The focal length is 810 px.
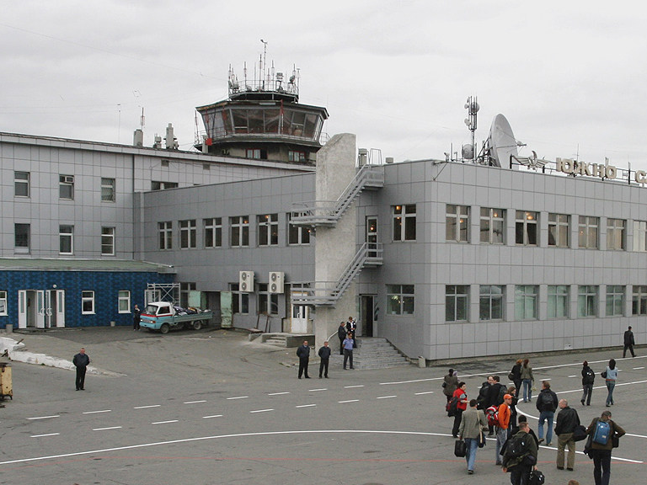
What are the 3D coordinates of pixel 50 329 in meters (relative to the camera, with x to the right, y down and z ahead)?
(-16.27, 5.19, 47.38)

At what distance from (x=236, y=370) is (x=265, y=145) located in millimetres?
35285

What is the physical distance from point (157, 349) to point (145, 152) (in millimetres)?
19531

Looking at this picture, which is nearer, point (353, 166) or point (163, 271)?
point (353, 166)

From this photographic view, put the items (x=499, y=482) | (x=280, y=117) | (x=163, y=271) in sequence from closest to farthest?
(x=499, y=482), (x=163, y=271), (x=280, y=117)

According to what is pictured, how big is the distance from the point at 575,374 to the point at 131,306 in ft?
93.4

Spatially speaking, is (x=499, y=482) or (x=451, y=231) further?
(x=451, y=231)

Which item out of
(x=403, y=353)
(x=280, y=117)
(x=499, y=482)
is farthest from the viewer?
(x=280, y=117)

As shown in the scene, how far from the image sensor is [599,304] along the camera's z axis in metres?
47.2

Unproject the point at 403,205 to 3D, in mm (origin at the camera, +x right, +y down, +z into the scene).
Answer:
(3919, -1791, 39611)

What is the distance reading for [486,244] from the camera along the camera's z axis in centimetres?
4098

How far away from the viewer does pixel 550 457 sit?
19184 mm

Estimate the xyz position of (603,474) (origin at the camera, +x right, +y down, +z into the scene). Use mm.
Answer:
(5369, 4454, 15730)

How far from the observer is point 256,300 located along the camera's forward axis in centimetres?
4790

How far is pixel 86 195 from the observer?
174 feet

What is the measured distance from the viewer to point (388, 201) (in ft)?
132

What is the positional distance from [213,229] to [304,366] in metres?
19.3

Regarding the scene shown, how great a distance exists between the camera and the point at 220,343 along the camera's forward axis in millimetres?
43519

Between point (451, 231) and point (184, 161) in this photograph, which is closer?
point (451, 231)

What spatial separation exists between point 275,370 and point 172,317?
527 inches

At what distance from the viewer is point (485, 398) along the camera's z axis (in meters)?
20.4

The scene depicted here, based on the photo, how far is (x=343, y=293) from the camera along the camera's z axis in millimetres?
38858

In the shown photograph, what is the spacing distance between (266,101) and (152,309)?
25.9m
